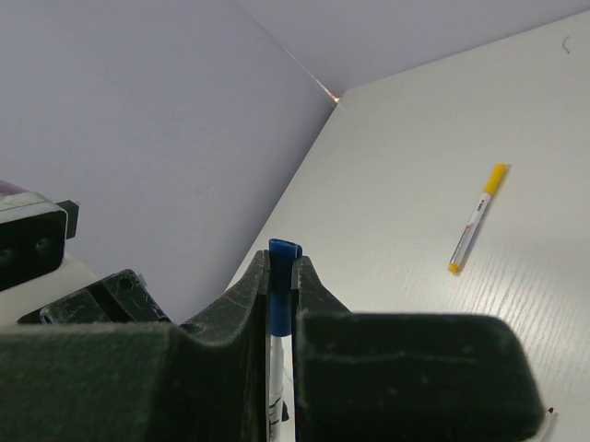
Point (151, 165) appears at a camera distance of 71.1 cm.
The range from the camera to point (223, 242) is 80.3 cm.
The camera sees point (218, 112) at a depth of 77.4 cm.
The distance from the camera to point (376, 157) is 62.3 cm.
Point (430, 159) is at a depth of 52.0 cm.
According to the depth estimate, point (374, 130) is 67.5 cm from the camera.
